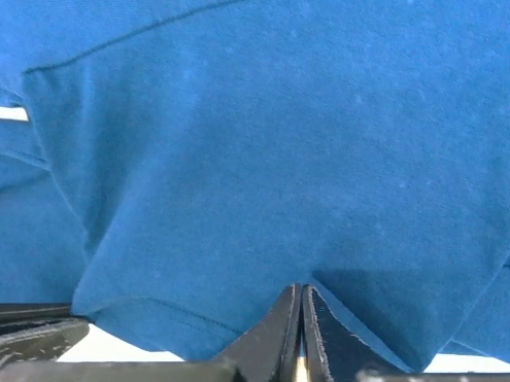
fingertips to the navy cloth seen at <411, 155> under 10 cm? Yes.
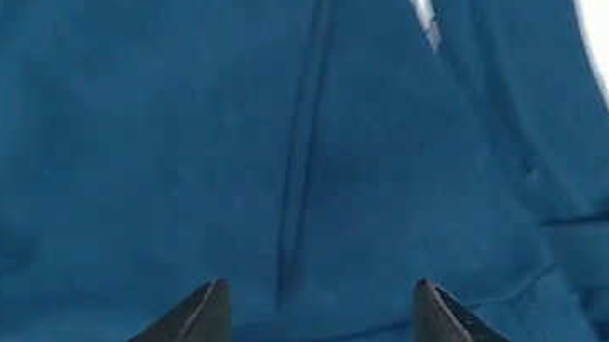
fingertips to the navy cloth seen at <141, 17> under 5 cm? No.
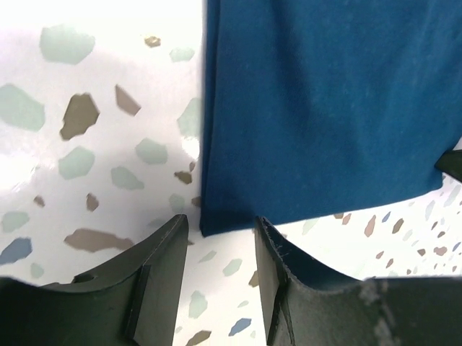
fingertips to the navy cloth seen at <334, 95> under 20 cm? Yes.
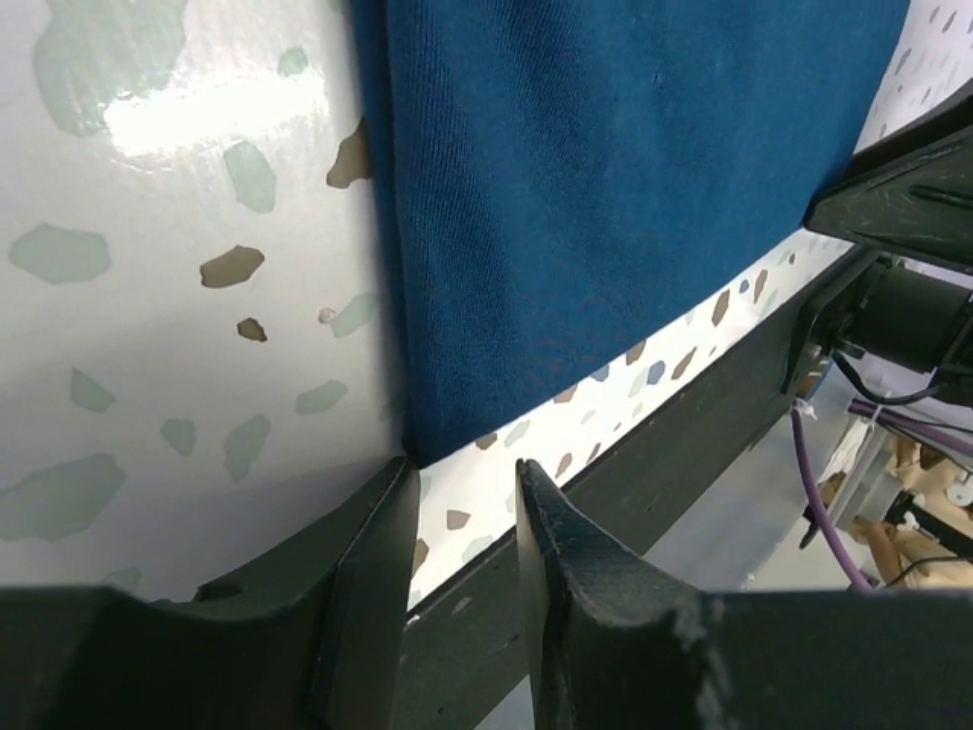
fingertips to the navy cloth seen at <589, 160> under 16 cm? Yes.
